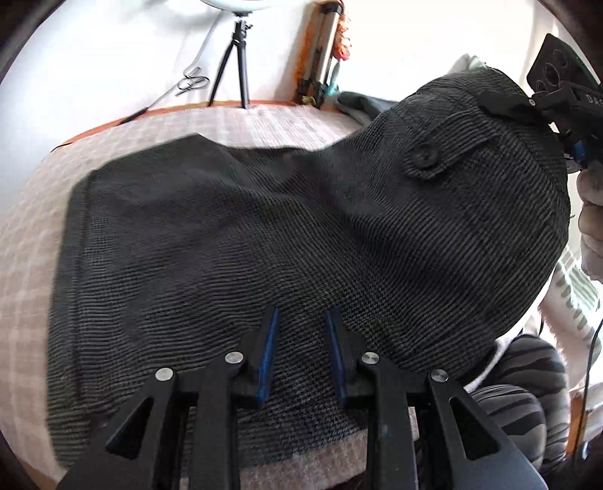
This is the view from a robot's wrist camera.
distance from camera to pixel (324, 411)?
8.8 centimetres, roughly.
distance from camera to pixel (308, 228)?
14.2 centimetres, roughly.
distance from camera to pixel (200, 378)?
6.5 centimetres, roughly.
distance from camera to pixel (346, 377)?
6.8 centimetres, roughly.
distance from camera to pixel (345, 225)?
14.2 centimetres, roughly.
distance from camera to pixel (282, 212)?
14.8 centimetres, roughly.
